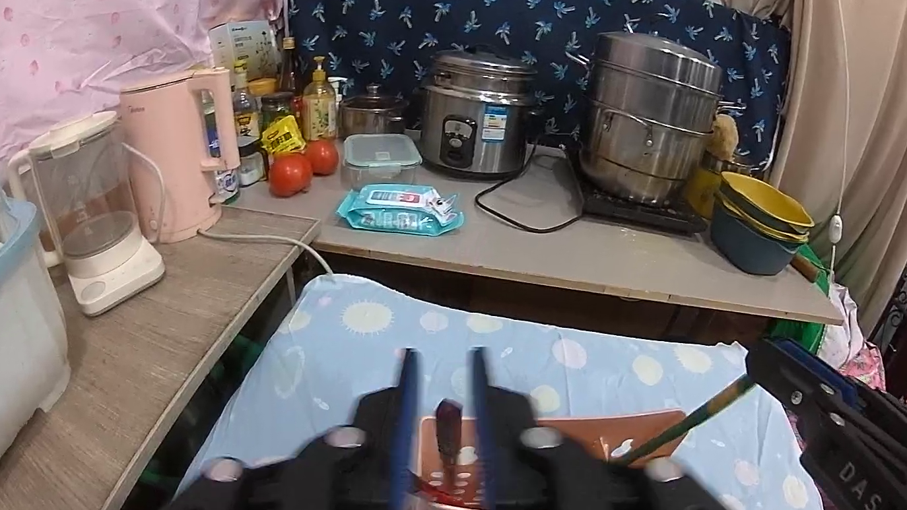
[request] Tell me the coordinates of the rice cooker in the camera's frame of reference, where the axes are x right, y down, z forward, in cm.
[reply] (6.6, -28.0, 77.3)
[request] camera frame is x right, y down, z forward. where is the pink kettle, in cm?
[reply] (-38.6, -18.9, 43.6)
